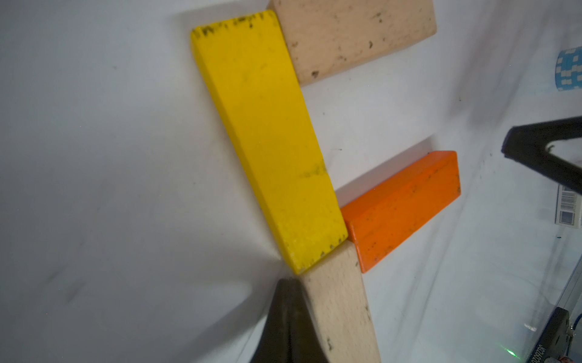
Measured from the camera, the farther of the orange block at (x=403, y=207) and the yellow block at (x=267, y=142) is the orange block.
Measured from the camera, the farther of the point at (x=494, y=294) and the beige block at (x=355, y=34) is the point at (x=494, y=294).
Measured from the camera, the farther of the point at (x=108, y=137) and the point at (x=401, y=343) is the point at (x=401, y=343).
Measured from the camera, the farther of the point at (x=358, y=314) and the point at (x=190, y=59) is the point at (x=358, y=314).
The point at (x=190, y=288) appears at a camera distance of three inches.
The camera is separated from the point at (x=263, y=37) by three inches.
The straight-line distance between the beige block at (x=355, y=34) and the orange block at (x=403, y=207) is three inches.
